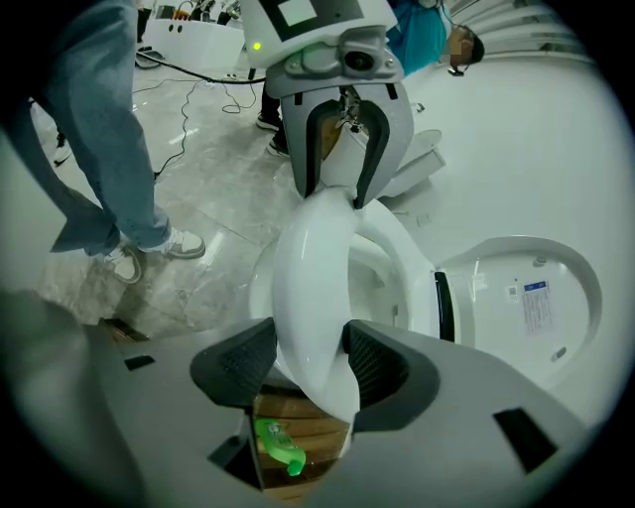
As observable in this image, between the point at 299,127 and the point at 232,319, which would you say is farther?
the point at 232,319

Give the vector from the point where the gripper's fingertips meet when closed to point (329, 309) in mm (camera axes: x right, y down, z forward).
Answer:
(18, -8, 2)

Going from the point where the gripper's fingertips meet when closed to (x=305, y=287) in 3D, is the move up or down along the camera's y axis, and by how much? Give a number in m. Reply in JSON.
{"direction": "up", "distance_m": 0.026}

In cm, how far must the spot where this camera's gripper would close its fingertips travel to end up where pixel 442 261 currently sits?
47.4

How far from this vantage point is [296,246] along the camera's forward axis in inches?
4.42

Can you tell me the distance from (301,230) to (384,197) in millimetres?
1297

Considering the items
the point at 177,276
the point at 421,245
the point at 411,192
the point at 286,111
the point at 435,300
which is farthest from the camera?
the point at 411,192

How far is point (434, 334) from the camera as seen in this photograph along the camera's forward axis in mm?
272

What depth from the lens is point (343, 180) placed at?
1012 mm

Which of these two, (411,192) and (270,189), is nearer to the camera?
(270,189)

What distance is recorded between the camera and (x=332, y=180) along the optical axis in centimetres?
106.3

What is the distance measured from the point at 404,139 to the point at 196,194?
738 mm

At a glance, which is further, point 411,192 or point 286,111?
point 411,192

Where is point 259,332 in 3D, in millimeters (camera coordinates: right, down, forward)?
(-35, 53, 84)

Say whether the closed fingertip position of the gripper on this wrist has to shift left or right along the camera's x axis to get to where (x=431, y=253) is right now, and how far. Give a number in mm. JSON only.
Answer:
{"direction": "right", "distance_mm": 572}

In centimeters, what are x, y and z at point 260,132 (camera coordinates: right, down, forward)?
(-38.6, -82.0, 86.8)

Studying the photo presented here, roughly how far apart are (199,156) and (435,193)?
135.7cm

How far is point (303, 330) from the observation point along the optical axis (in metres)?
0.10

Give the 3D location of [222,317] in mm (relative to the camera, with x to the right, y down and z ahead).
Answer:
(-326, 240, 455)

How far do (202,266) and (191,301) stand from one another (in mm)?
131

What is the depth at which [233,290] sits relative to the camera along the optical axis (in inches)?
19.96

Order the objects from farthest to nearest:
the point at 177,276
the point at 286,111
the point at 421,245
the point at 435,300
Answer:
1. the point at 421,245
2. the point at 177,276
3. the point at 435,300
4. the point at 286,111

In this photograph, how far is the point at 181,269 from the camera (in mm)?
431

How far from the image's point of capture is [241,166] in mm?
697

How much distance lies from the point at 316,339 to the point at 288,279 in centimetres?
4.9

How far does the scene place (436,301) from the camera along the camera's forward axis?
12.60 inches

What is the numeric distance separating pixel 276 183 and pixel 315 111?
766 mm
